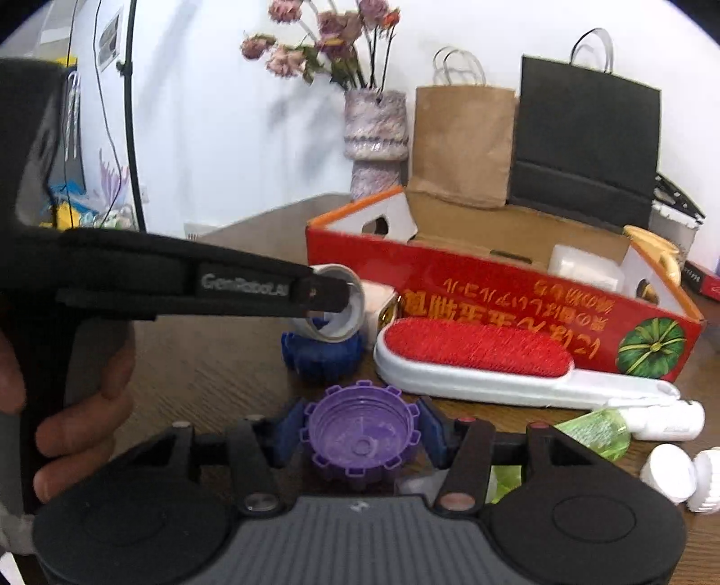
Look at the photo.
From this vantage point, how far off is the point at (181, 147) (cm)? The camera is 101.6cm from the point at (181, 147).
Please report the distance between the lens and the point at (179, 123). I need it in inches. 37.7in, roughly.
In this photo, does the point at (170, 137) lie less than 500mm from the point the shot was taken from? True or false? false
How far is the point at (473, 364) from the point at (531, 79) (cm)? roughly 50.7cm
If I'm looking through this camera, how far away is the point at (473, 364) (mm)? 185mm.
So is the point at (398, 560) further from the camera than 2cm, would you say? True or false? true
